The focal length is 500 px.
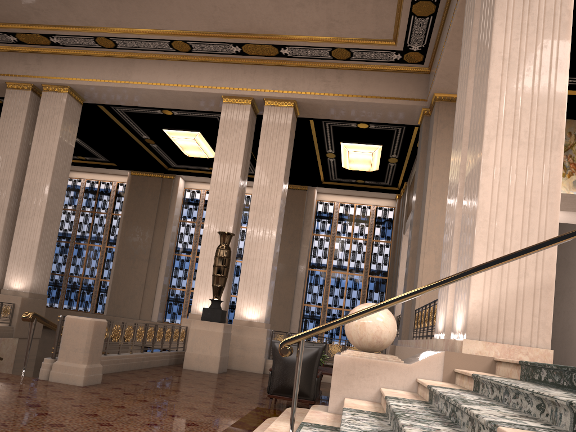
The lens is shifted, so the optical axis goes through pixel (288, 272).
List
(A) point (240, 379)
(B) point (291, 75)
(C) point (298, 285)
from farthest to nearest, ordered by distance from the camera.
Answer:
(C) point (298, 285), (B) point (291, 75), (A) point (240, 379)

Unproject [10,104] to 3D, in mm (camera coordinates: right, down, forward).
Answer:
(-7108, -4316, 12690)

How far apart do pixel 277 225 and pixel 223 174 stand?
181 centimetres

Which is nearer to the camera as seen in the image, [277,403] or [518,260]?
[518,260]

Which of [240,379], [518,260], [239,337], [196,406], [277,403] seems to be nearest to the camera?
[518,260]

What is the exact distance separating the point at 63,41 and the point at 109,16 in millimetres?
1924

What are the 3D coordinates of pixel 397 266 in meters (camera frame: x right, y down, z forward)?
(3.60, -0.20, 16.29)

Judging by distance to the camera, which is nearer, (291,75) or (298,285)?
(291,75)

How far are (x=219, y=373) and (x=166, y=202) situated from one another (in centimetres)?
1112

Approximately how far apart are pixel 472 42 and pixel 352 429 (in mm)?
4942

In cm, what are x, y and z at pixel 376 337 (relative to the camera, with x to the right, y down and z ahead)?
(81, 59, 458)

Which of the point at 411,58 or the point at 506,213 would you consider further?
the point at 411,58

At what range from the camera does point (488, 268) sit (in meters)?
3.74

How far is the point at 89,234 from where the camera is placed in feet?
65.3

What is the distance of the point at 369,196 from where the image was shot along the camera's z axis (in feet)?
60.6

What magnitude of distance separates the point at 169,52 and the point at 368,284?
406 inches

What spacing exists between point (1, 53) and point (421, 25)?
1044 centimetres

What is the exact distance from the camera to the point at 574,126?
10.8 m

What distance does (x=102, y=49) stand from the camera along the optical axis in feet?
40.0

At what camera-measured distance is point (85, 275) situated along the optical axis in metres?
19.7

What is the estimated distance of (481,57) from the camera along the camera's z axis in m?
5.06

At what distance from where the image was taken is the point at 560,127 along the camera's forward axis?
4.47 m

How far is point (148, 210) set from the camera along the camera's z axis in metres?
19.0
